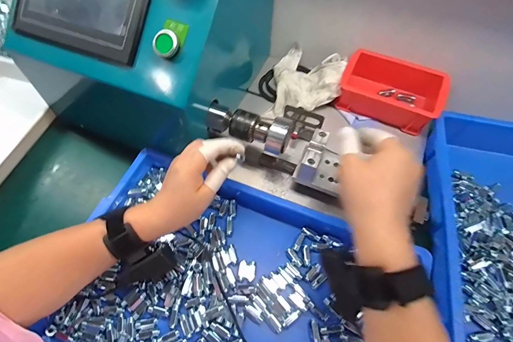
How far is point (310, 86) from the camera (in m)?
0.497
